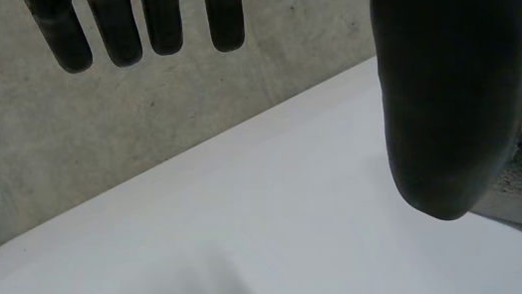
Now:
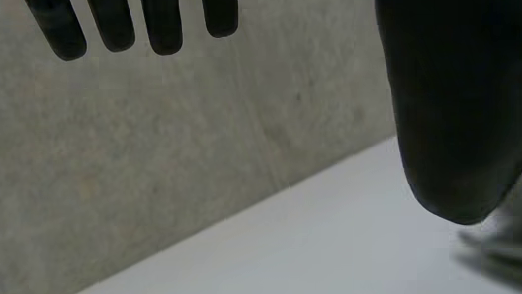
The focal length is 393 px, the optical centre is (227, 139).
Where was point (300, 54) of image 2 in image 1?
out of view
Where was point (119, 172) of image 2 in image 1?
[114, 87]
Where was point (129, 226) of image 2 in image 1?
[127, 140]
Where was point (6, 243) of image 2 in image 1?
[10, 157]
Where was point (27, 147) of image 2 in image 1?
[21, 61]
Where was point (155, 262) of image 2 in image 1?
[155, 172]
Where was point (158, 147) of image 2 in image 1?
[153, 61]
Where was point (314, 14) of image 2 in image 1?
out of view
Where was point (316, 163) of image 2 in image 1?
[310, 77]
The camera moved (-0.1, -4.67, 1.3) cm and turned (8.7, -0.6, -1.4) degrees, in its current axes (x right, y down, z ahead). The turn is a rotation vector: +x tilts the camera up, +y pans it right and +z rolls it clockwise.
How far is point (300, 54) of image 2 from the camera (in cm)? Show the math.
Match in image 1: out of view, so can't triangulate
Depth ≈ 73.7 cm
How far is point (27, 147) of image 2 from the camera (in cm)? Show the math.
Match in image 1: (21, 61)
Lens distortion: small
With the camera's turn undone = (21, 61) rotated by (-8.7, 0.6, 1.4) degrees = (31, 117)
Parallax in y = 117 - 147 = -30 px
Pixels from centre = 117 - 139 = -22 px
Depth = (focal length × move down - pixels from centre × move ahead) / parallax = (393 × (-4.67) - (-22) × 1.3) / (-30) = (-1835.31 - (-28.6)) / (-30) = -1806.71 / (-30) = 60.2 cm
